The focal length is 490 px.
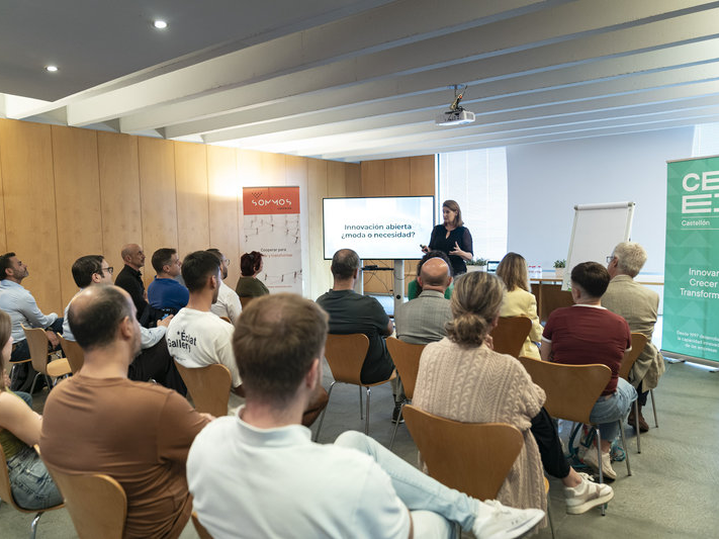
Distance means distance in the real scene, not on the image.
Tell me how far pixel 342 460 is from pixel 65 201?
668cm

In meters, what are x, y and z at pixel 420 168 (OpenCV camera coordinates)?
(1.31, -2.18, 10.57)

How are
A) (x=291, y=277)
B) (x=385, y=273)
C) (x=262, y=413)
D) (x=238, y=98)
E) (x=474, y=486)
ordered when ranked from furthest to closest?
1. (x=385, y=273)
2. (x=291, y=277)
3. (x=238, y=98)
4. (x=474, y=486)
5. (x=262, y=413)

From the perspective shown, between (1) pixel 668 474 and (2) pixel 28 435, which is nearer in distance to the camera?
(2) pixel 28 435

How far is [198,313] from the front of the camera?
8.36ft

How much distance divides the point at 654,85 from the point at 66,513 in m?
6.05

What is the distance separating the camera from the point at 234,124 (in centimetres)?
658

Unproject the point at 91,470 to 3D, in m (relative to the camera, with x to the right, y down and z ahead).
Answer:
(-0.77, 0.58, 1.41)

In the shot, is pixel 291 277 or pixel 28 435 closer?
pixel 28 435

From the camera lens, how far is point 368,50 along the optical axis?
3.69 m

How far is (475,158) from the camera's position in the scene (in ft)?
32.5

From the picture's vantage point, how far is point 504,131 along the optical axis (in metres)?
7.39

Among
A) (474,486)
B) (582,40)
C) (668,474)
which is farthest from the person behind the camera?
(582,40)

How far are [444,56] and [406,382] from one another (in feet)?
8.87

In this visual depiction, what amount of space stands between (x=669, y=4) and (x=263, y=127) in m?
5.19

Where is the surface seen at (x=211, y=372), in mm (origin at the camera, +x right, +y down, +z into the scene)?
(-751, 524, 2488)

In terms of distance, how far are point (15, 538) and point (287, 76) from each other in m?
4.27

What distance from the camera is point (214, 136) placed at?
25.4 feet

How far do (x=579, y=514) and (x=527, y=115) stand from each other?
5165 millimetres

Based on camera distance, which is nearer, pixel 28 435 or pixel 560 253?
pixel 28 435

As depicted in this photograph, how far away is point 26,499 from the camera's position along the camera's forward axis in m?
1.87

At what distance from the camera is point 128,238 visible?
701 centimetres

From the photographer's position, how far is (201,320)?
8.28 feet
